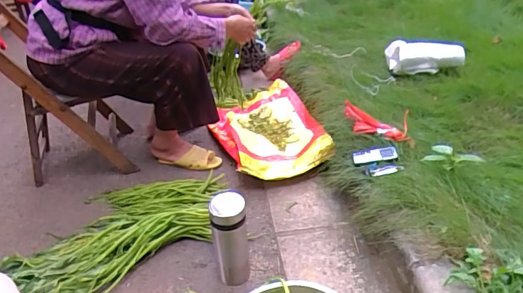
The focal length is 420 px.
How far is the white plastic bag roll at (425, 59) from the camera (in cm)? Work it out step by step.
Opposite edges: (385, 56), (465, 56)
True span ≈ 33.7 cm
Apparent span = 465 − 385 = 80 px
Depth = focal length × true span ÷ apparent span = 420 × 33.7 ÷ 80 = 176.9 cm
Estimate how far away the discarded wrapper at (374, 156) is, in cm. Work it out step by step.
Opposite edges: (352, 159), (397, 151)
True span ≈ 13.5 cm
Apparent span = √((397 − 352)² + (159 − 151)²) = 46 px
Depth = focal length × true span ÷ apparent span = 420 × 13.5 ÷ 46 = 123.3 cm
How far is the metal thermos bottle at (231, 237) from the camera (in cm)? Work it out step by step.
Opposite edges: (225, 190), (232, 285)
True span ≈ 23.0 cm
Apparent span = √((232 − 225)² + (285 − 190)²) = 95 px
Depth = focal length × true span ÷ apparent span = 420 × 23.0 ÷ 95 = 101.7 cm
